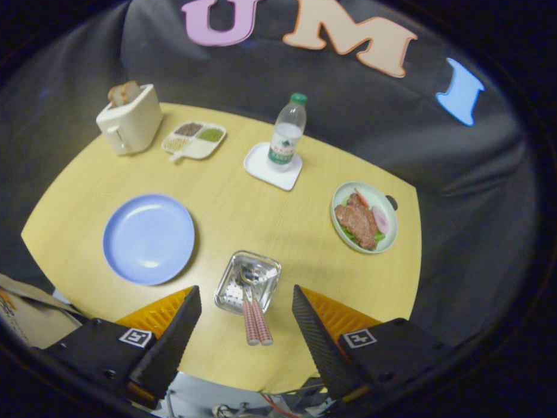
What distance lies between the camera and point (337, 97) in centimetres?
48.4

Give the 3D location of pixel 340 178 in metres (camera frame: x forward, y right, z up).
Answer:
(0.536, 0.179, 0.101)

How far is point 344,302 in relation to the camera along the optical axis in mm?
352

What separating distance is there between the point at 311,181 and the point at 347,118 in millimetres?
285

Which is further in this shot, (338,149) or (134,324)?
(338,149)

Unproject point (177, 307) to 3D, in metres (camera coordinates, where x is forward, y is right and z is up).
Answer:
(0.095, -0.061, -0.070)

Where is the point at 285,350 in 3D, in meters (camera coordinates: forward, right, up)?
(0.279, 0.024, -0.305)

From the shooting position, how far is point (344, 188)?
1.580 feet

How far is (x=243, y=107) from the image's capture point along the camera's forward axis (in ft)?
2.037

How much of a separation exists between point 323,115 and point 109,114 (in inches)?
24.81

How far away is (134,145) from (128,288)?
42.5 centimetres

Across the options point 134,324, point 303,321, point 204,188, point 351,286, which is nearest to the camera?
point 134,324

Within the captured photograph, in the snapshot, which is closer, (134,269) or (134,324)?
(134,324)

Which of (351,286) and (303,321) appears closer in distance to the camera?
(303,321)

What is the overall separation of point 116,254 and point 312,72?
2.402ft

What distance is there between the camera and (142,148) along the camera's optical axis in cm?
43.5

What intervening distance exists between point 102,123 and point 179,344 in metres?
0.563

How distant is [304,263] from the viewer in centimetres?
38.4

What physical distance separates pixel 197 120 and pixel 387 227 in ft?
2.248

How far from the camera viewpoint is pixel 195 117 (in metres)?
0.564

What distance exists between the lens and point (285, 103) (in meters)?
0.569

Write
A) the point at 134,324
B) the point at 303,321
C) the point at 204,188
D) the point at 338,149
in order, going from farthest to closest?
the point at 338,149
the point at 204,188
the point at 303,321
the point at 134,324

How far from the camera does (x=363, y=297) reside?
364 millimetres
